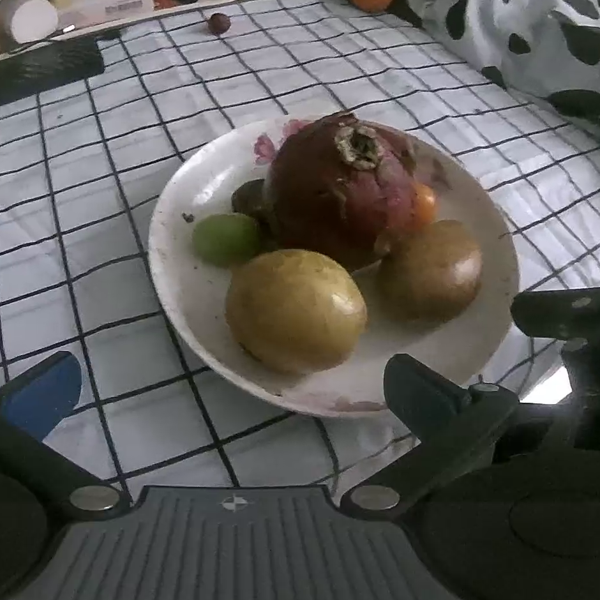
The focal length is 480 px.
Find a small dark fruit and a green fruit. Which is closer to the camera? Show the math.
Small dark fruit: at (219, 23), depth ≈ 43.2 cm
Green fruit: at (225, 239), depth ≈ 24.3 cm
Depths: 24.3 < 43.2
Closer: green fruit
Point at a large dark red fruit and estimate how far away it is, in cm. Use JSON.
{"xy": [339, 187], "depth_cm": 20.2}
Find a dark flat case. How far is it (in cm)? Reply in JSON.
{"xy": [30, 76], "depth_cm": 39.4}
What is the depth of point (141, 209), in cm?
29.2
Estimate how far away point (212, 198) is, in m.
0.277
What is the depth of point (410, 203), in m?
0.217
